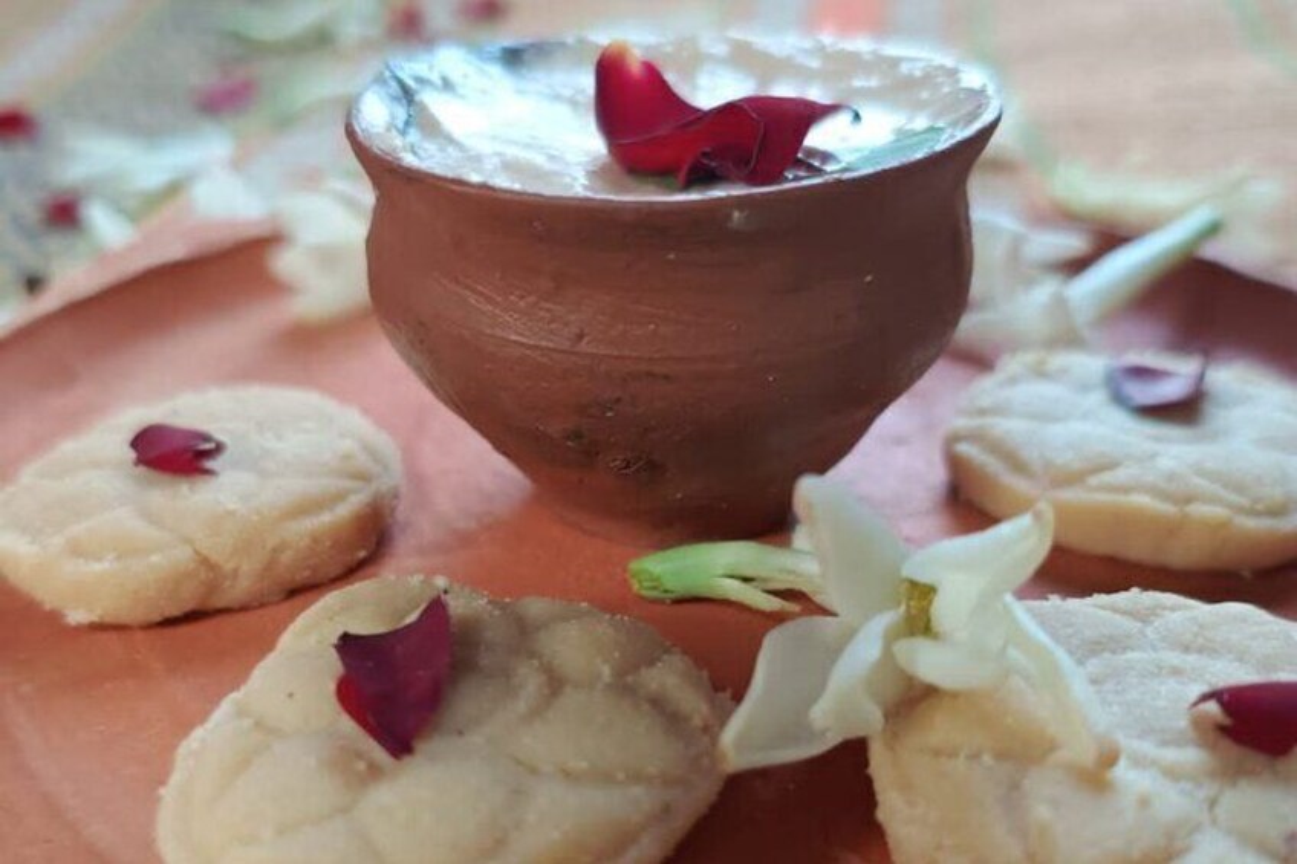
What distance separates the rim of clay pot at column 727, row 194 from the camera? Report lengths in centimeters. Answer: About 26 centimetres.
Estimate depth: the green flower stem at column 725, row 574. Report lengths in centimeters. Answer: Maybe 30 centimetres.
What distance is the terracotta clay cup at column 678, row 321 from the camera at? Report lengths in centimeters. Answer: Around 27 centimetres.
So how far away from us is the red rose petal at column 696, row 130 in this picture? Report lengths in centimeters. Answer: 28 centimetres or so.
